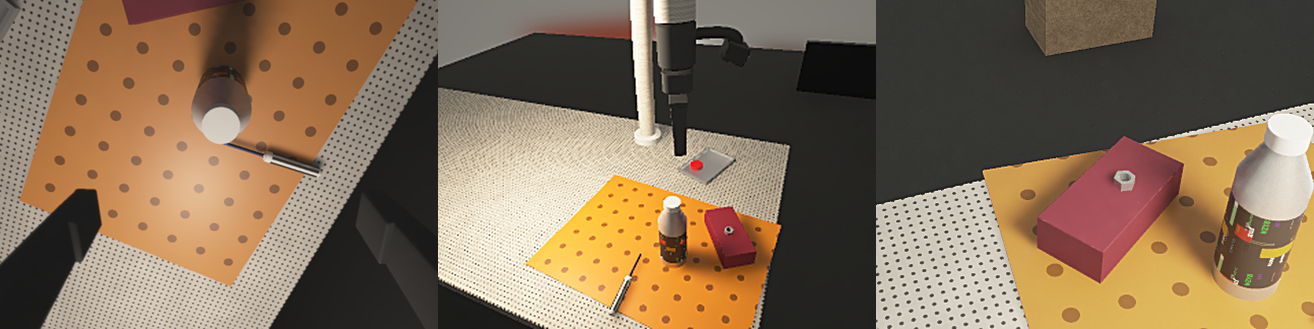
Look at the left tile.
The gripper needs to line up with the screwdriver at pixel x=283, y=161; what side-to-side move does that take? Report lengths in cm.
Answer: 7.9 cm right
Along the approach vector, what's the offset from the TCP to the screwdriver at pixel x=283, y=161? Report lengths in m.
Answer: 0.276 m
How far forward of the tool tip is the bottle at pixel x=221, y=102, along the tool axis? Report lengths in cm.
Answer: 15.9 cm
